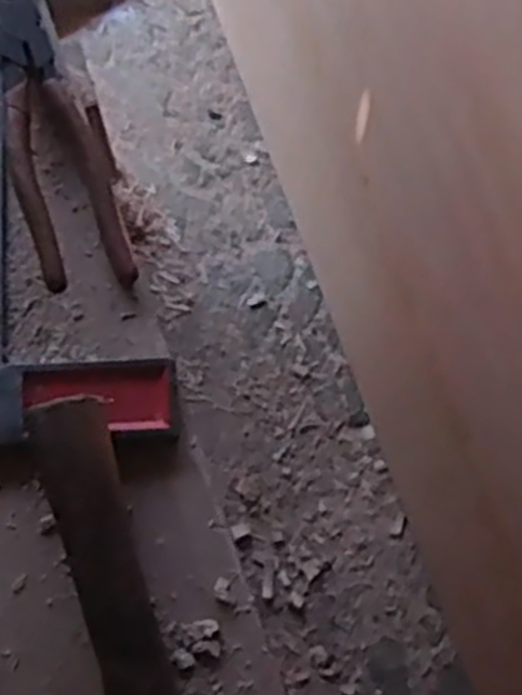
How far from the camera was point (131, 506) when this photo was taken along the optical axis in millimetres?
485

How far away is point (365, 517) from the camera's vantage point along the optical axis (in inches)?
46.09

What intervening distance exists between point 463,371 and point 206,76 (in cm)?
63.4

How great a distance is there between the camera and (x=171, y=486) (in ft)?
1.603

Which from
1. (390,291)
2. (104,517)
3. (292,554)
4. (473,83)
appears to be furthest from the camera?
(292,554)

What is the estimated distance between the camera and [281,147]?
1.195m

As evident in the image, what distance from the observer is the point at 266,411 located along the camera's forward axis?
3.914ft

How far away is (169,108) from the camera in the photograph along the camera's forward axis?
1285mm

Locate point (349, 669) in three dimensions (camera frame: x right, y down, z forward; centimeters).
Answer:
(10.5, 38.4, 111.8)

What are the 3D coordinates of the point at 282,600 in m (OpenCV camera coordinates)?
(0.026, 0.305, 1.134)

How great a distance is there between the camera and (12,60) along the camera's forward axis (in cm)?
50.8

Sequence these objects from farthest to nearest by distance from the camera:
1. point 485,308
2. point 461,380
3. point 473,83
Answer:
point 461,380
point 485,308
point 473,83

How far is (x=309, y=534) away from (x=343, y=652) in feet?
0.480

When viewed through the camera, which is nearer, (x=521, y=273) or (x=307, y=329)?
(x=521, y=273)

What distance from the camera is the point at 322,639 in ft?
3.691

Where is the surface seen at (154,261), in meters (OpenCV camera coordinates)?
(-0.134, -0.109, 1.226)

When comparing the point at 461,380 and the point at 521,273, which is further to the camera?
the point at 461,380

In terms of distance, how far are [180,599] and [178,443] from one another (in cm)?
7.8

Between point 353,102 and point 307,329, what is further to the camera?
point 307,329

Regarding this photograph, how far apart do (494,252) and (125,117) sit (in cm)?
67.3

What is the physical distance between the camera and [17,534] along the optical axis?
48.2 centimetres

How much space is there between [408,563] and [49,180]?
789 mm
